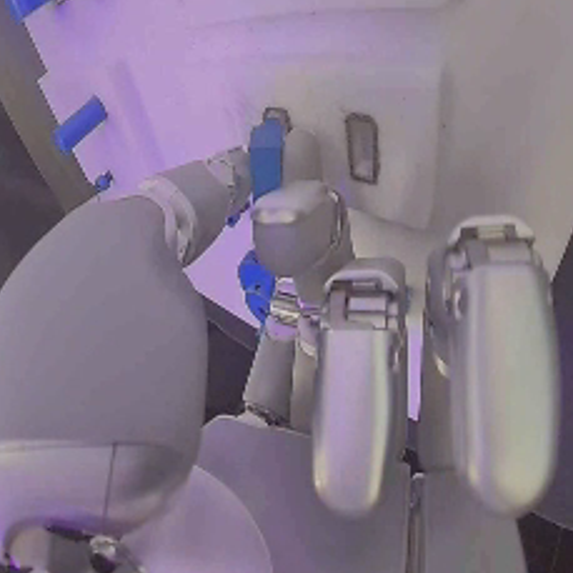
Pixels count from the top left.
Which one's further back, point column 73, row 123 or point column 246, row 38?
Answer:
Point column 73, row 123.
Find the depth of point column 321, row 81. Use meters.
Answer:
0.108 m.
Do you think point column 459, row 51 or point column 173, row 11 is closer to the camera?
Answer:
Point column 459, row 51.
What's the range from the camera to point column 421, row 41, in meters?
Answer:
0.086 m.
